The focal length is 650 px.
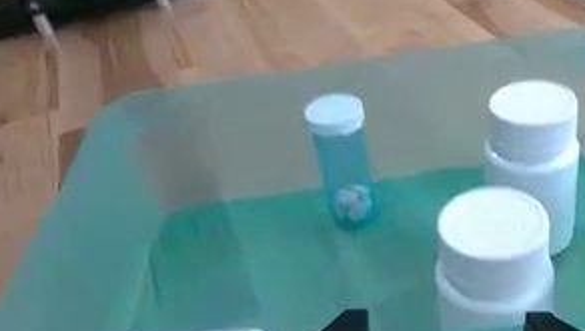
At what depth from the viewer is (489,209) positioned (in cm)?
19.9

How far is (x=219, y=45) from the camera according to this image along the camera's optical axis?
0.54 m

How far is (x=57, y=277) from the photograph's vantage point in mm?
251

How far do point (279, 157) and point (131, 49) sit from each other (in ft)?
0.87

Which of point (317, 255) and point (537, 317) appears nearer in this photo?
point (537, 317)

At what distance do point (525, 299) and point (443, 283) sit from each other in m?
0.03

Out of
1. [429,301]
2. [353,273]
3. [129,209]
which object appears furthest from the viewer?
[129,209]

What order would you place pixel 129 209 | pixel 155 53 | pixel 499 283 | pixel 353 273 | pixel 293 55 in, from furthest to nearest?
1. pixel 155 53
2. pixel 293 55
3. pixel 129 209
4. pixel 353 273
5. pixel 499 283

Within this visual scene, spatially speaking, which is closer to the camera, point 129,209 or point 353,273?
point 353,273

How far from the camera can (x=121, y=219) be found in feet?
1.02

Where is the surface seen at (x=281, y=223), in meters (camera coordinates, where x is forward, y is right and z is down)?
(0.335, -0.004, 0.030)

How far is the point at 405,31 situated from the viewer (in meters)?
0.50

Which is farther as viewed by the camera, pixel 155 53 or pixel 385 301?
pixel 155 53

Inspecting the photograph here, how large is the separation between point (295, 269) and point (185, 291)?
5.1 centimetres

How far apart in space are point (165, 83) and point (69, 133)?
0.08 metres

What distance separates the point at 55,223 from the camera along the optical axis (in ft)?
0.85

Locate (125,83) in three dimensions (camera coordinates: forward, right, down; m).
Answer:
(0.509, -0.119, -0.058)

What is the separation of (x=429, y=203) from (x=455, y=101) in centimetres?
5.2

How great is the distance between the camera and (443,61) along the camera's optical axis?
307mm

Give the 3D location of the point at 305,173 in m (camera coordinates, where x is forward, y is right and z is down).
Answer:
(0.349, 0.008, 0.005)

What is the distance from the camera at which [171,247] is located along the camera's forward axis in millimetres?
337

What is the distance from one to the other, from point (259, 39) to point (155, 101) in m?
0.22

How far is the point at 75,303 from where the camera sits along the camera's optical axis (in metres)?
0.26
